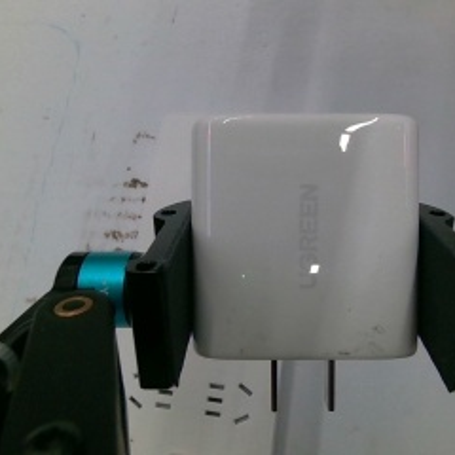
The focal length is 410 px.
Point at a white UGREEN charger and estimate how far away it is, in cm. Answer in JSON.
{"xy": [304, 179], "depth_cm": 7.9}
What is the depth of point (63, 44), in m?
0.296
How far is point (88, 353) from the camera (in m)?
0.060
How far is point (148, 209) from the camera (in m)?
0.260
